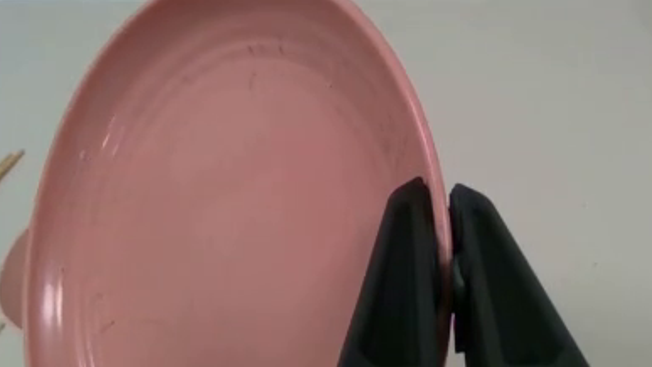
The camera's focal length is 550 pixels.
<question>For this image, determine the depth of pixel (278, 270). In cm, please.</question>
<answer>I'd estimate 15.6 centimetres.</answer>
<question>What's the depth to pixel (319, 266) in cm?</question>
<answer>I'd estimate 14.7 centimetres.</answer>
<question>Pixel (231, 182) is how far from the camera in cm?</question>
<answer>The camera is 16.9 centimetres from pixel (231, 182).</answer>
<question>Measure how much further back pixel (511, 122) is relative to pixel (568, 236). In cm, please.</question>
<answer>My estimate is 9.7 centimetres.</answer>
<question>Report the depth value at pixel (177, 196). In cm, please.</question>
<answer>That's 18.0 centimetres.</answer>
